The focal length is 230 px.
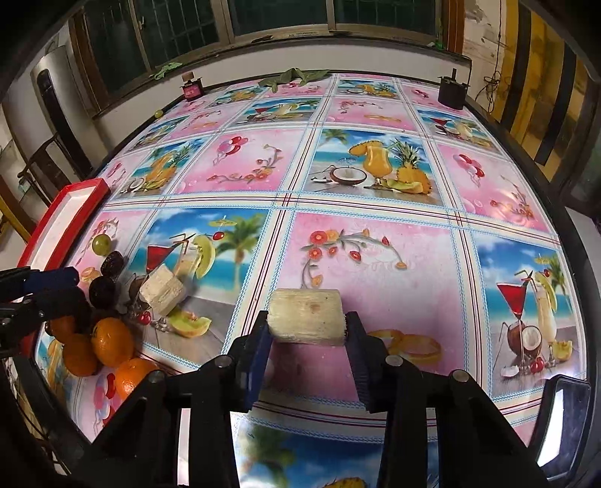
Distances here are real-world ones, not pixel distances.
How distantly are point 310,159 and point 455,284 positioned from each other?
0.179 m

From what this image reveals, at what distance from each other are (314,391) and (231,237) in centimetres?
12.5

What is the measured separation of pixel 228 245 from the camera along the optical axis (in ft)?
0.555

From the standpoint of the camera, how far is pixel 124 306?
146mm

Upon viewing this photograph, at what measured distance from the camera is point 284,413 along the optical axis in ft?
0.336

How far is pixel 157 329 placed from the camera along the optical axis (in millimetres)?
134

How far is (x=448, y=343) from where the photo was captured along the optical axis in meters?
0.113

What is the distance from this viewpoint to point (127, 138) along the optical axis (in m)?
0.418

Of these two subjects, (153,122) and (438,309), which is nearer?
(438,309)

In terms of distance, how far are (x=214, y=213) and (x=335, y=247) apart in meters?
0.112

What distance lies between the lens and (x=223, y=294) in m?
0.147

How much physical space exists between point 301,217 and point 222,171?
0.121m

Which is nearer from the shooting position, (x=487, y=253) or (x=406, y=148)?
(x=487, y=253)

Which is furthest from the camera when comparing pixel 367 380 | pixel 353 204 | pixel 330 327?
pixel 353 204

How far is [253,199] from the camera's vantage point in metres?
0.195

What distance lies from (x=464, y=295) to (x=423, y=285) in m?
0.032

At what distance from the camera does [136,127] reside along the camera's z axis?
123.0 cm

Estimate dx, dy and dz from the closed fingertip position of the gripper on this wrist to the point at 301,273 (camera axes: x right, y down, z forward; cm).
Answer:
(-0.5, -2.7, 2.1)

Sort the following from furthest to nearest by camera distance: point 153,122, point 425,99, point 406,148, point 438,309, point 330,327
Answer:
point 153,122, point 425,99, point 406,148, point 438,309, point 330,327

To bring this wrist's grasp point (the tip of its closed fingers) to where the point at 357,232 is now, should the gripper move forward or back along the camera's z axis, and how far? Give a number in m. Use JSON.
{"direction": "forward", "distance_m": 0.036}

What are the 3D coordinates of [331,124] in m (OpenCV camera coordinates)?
(0.032, -0.178, 0.268)

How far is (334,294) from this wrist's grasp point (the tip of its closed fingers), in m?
0.027

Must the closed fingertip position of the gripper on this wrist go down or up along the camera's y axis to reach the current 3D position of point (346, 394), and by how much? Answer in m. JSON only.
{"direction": "down", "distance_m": 0.035}

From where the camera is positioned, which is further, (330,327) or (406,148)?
(406,148)

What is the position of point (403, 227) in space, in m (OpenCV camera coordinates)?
(0.074, -0.024, 0.164)

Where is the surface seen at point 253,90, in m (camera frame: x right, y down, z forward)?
(-0.128, -0.401, 0.433)

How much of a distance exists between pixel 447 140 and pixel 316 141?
18.1 centimetres
